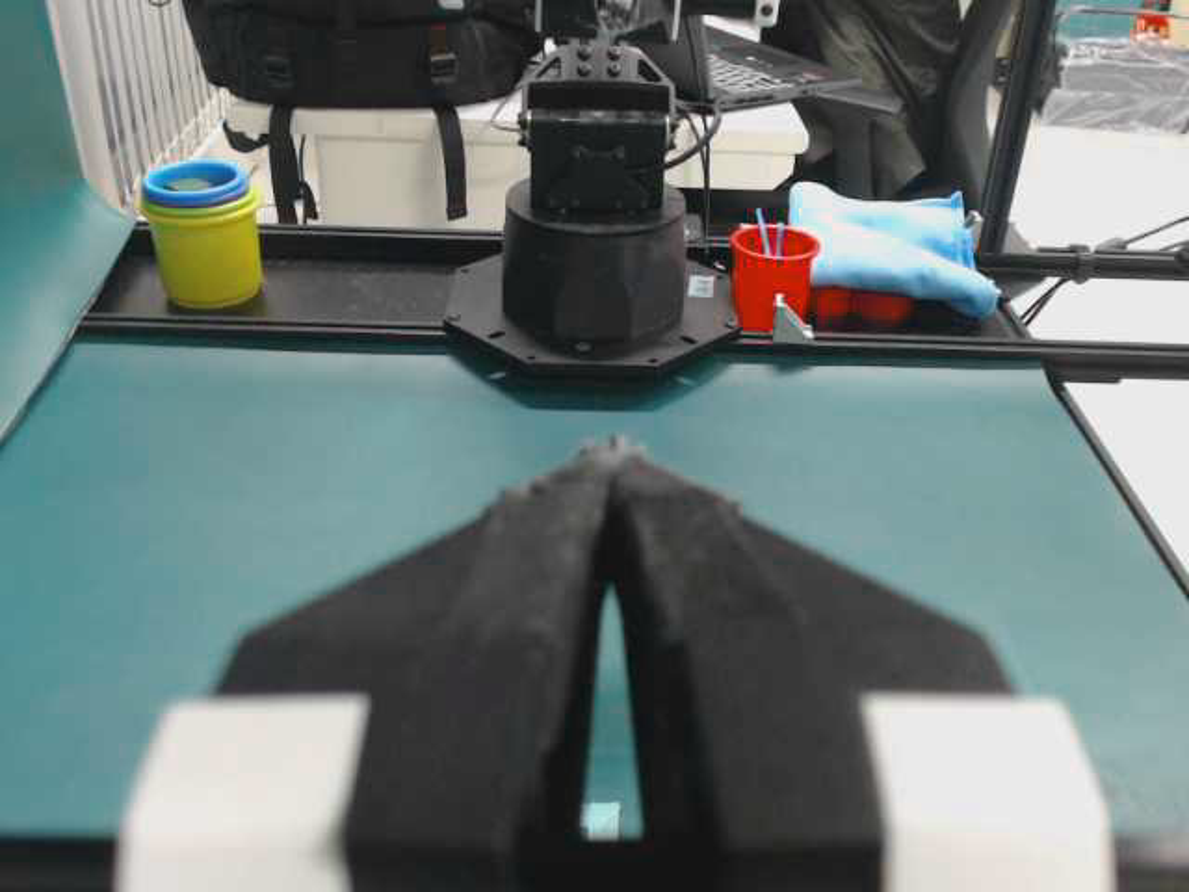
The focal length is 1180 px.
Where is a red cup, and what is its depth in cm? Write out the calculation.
Pixel: (773, 277)
Endpoints: (731, 276), (810, 276)
Apparent span = 810 − 731 = 79 px
Physical span ≈ 6.4 cm
Depth = focal length × physical span / apparent span = 1180 × 6.4 / 79 = 95.6 cm
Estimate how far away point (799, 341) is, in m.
0.90
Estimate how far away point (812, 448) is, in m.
0.77
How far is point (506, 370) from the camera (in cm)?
85.9
